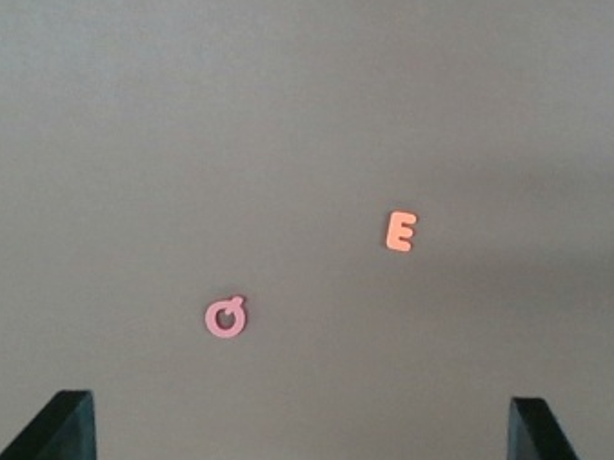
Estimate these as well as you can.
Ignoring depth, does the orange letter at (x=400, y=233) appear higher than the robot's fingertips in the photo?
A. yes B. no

A

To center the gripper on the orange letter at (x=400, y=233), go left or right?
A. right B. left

A

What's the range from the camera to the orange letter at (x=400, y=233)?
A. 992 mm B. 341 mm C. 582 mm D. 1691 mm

C

